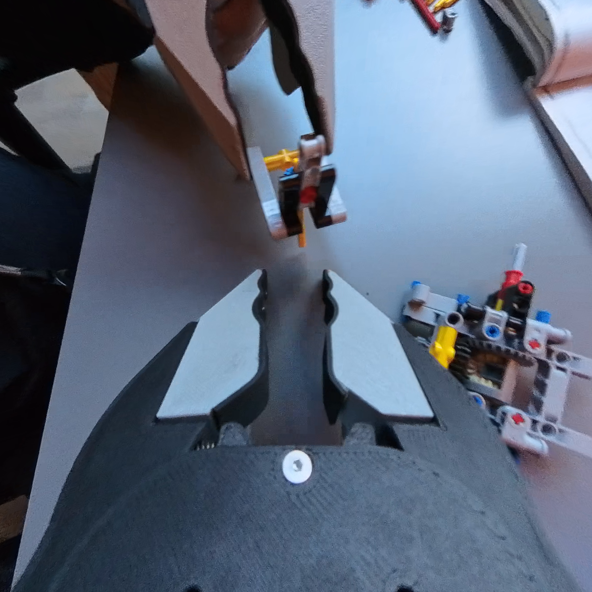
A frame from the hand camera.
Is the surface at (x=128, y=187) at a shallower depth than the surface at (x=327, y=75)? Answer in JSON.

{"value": false}

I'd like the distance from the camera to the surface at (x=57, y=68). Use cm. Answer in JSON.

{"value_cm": 24}

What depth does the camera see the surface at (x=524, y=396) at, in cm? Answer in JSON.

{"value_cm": 12}

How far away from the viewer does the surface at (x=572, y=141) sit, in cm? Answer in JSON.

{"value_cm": 15}

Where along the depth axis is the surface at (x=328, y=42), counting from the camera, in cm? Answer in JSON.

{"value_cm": 12}

